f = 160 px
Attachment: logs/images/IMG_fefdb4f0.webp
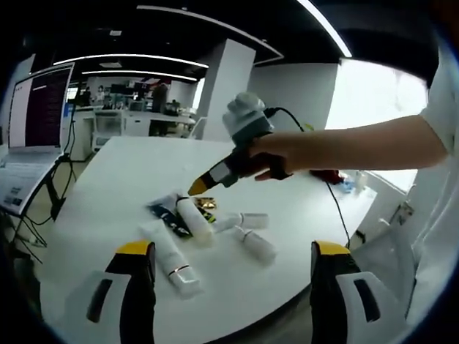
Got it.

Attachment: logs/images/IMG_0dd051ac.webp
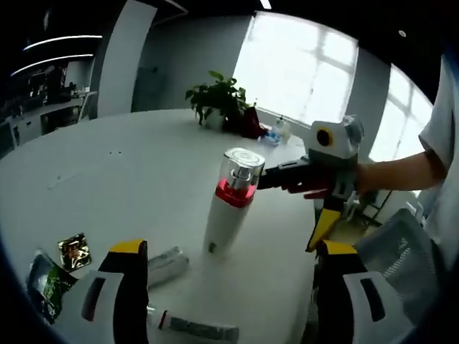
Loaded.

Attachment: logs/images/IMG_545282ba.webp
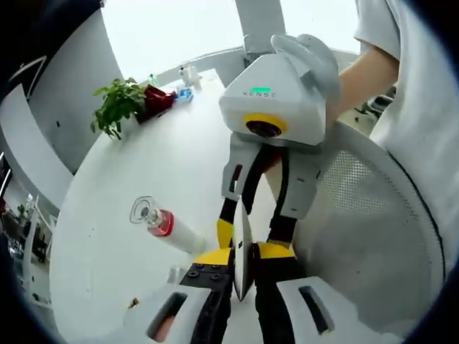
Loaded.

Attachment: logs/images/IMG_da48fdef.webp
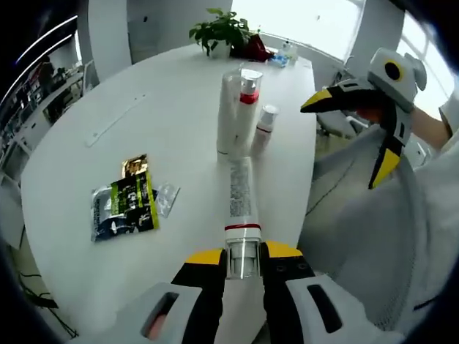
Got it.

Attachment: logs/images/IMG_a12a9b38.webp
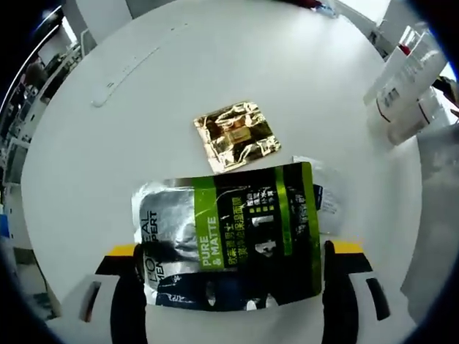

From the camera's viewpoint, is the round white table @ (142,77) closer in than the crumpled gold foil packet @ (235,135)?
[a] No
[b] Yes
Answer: [a] No
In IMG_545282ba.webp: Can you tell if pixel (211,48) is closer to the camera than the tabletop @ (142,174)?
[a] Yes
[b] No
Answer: [b] No
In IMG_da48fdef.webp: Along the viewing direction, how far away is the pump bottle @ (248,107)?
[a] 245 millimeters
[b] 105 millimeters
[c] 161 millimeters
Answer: [a] 245 millimeters
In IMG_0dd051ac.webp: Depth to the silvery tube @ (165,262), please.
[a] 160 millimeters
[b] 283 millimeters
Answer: [a] 160 millimeters
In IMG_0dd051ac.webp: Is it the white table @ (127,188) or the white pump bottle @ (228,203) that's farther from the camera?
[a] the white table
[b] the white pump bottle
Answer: [a] the white table
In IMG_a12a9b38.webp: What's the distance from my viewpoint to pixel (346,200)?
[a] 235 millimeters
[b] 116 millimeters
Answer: [b] 116 millimeters
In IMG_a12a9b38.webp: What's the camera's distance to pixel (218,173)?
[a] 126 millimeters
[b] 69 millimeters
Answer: [a] 126 millimeters
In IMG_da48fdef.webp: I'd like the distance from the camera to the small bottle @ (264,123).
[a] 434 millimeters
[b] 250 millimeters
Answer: [b] 250 millimeters
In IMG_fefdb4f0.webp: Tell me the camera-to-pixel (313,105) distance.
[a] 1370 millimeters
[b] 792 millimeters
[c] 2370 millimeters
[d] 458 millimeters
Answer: [c] 2370 millimeters
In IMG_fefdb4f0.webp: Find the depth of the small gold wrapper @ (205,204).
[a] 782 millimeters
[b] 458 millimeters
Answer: [b] 458 millimeters
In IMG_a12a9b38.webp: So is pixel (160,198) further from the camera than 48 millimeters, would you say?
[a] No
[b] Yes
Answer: [b] Yes
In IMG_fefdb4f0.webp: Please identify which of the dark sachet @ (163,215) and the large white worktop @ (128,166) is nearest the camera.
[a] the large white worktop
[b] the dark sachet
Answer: [b] the dark sachet
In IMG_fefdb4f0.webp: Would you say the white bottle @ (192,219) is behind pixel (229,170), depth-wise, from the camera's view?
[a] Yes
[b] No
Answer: [a] Yes
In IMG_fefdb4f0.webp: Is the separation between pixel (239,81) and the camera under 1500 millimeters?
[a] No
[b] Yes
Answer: [a] No
